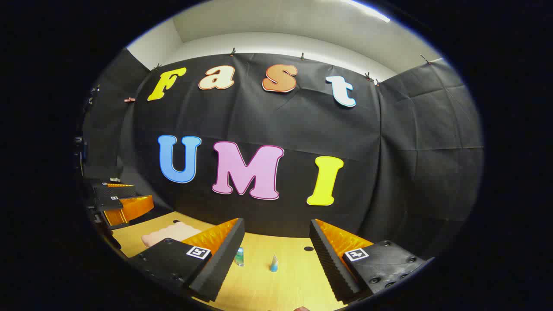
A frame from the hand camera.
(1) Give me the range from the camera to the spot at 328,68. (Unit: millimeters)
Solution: 693 millimeters
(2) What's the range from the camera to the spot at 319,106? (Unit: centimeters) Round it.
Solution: 67 centimeters
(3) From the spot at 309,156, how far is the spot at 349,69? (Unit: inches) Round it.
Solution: 33 inches
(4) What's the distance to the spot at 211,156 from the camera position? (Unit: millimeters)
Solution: 653 millimeters
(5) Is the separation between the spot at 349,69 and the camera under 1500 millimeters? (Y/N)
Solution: Y
